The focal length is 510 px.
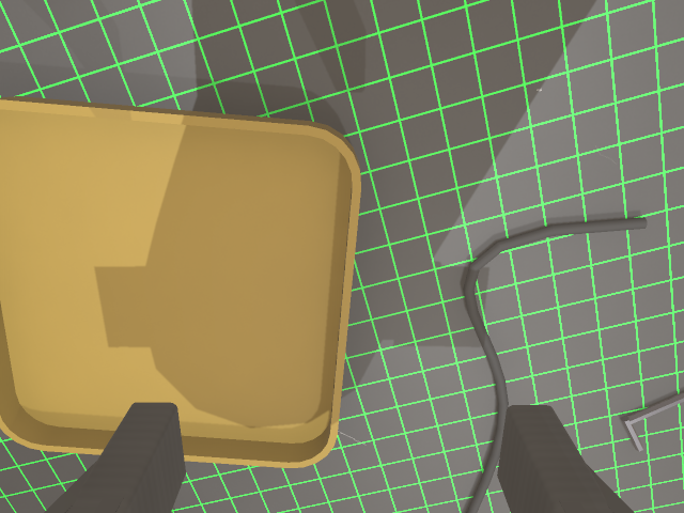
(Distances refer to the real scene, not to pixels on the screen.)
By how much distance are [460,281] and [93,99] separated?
0.15m

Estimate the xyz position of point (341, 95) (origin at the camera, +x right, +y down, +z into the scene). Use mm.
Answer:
(0, -54, 173)

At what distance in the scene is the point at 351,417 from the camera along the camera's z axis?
21.9 cm

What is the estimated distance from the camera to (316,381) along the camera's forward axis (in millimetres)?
209

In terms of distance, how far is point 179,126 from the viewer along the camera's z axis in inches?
6.84

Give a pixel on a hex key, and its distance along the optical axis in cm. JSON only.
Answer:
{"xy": [646, 414], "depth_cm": 21.3}

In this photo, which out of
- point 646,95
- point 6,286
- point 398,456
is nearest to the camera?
point 646,95

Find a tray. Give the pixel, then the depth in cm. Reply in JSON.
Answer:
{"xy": [174, 277], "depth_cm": 19.3}

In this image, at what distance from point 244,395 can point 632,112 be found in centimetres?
17.9

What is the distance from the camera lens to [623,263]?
7.60 inches

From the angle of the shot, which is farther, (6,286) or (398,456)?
(398,456)

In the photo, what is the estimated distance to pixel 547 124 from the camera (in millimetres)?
175

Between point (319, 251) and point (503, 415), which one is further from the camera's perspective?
point (503, 415)

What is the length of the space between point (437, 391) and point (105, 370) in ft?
0.45

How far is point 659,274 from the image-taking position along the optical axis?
19.4cm

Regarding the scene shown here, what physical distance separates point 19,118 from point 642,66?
209mm

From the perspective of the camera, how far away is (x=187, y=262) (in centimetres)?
19.1

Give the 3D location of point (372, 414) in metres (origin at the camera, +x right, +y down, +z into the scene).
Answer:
(0.013, 0.067, 0.218)

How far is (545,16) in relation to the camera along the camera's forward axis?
0.16 meters
